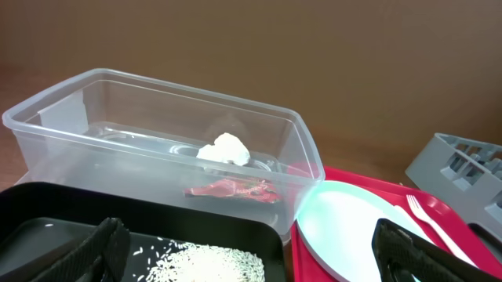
**Fingertips to the plate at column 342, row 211, what's the distance, in m?**
0.325

